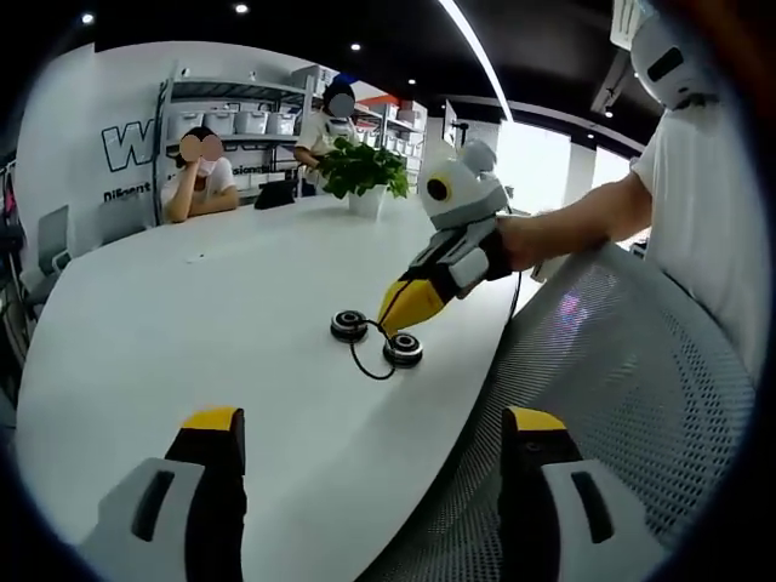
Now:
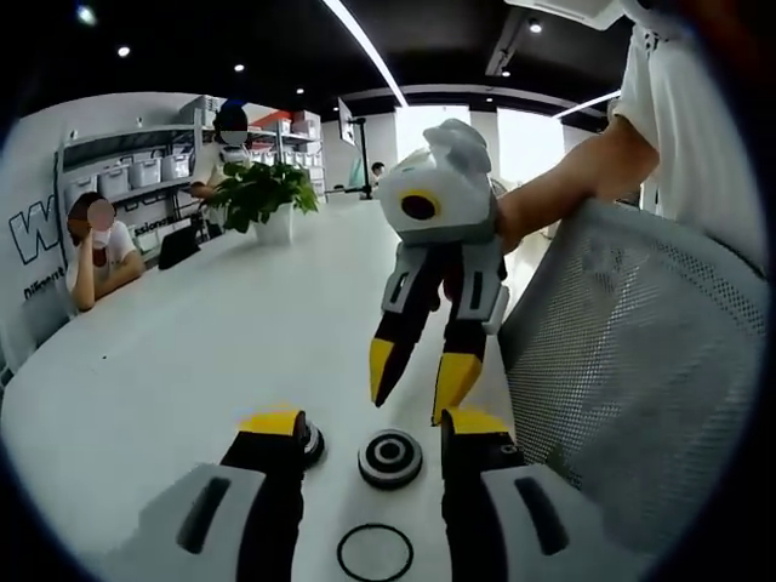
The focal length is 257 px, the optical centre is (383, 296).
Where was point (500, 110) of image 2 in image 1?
[599, 150]
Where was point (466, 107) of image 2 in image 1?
[567, 137]
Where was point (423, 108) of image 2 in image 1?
[527, 127]
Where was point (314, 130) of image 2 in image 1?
[419, 122]
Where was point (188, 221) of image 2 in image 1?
[283, 175]
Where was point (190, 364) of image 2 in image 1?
[282, 275]
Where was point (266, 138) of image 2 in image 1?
[371, 118]
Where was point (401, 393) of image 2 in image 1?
[425, 327]
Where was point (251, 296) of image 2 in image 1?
[338, 247]
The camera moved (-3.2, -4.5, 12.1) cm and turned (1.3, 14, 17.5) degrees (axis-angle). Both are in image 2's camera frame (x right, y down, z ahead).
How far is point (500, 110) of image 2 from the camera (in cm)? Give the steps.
Match in image 1: (599, 150)
Lens distortion: too large to triangulate
Estimated depth ≈ 408.5 cm
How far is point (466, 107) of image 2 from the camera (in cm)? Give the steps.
Match in image 1: (567, 137)
Lens distortion: too large to triangulate
Estimated depth ≈ 427.5 cm
